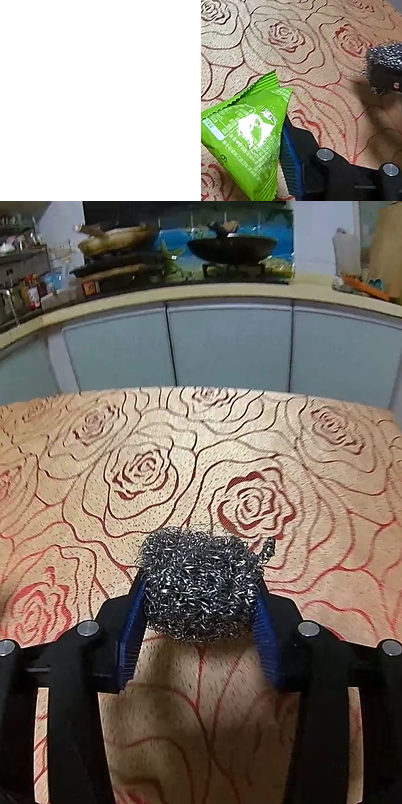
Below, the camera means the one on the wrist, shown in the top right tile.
The camera sees the point at x=201, y=158 at a depth of 17.0 centimeters.
Looking through the camera, the point at x=392, y=35 is about 34.1 centimeters away.
Of the point at x=205, y=151 and the point at x=317, y=68, the one sitting further away is the point at x=317, y=68.
In this photo, of the point at x=267, y=176 and the point at x=356, y=48, the more distant one is the point at x=356, y=48.
The range from the camera to the point at x=201, y=170 is 16.5 centimeters.
The vector from the point at x=317, y=68 to the point at x=205, y=151 has a length of 15.0 centimeters.
